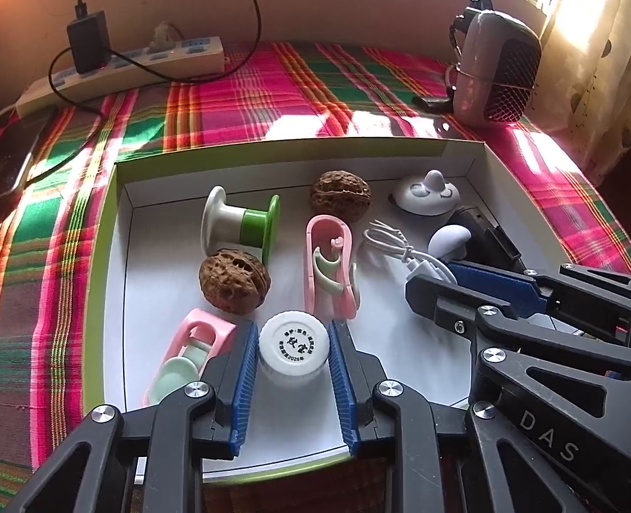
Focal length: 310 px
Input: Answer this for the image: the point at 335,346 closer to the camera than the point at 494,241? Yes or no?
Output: yes
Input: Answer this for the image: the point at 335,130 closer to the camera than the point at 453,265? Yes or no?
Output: no
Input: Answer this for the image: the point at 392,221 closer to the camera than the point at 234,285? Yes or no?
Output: no
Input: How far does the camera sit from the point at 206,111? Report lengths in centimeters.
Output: approximately 22.9 centimetres
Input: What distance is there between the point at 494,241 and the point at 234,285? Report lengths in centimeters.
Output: approximately 13.8 centimetres
